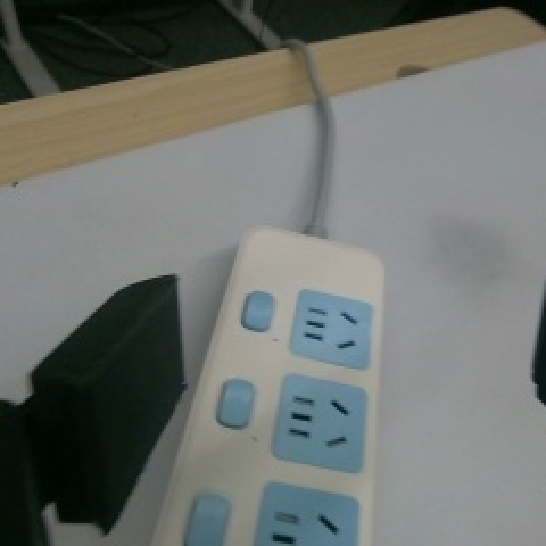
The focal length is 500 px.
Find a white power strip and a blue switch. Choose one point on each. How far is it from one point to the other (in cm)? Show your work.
White power strip: pixel (271, 481), depth ≈ 17.0 cm
Blue switch: pixel (212, 506), depth ≈ 16.2 cm
Offset across the image ≈ 1.9 cm
Depth offset = 17.0 - 16.2 = 0.8 cm
Straight-line distance = sqrt(offset across the image^2 + depth offset^2) = sqrt(1.9^2 + 0.8^2) = 2.1 cm
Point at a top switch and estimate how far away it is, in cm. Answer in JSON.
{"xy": [258, 305], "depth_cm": 21.1}
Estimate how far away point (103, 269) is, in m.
0.240
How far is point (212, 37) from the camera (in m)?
1.657
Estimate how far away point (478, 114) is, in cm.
39.5
